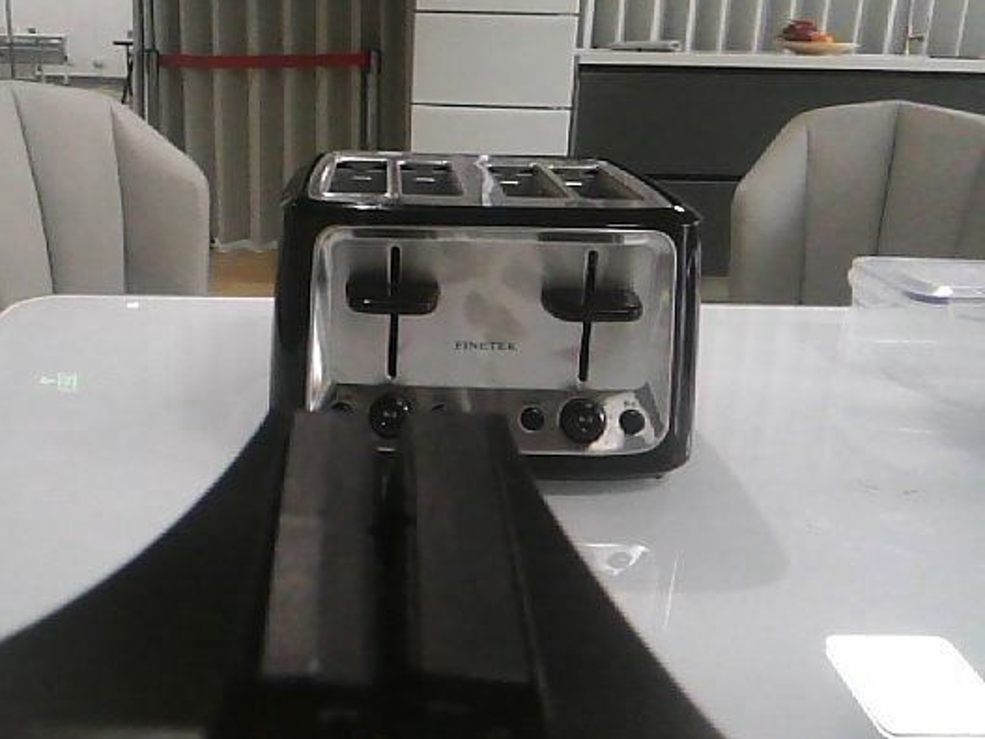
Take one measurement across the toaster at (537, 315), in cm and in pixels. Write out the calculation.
True size ≈ 25.2 cm
Opposite edges: (275, 300), (697, 325)
Size in the image = √((697 - 275)² + (325 - 300)²) = 423 px
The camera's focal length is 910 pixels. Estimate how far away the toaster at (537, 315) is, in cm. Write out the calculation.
Depth = focal length × true size / size in the image = 910 × 25.2 / 423 = 54.2 cm
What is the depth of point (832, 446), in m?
0.643
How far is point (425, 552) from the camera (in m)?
0.087
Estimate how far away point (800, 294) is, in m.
1.730
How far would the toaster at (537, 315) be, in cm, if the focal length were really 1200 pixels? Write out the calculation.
Depth = focal length × true size / size in the image = 1200 × 25.2 / 423 = 71.5 cm
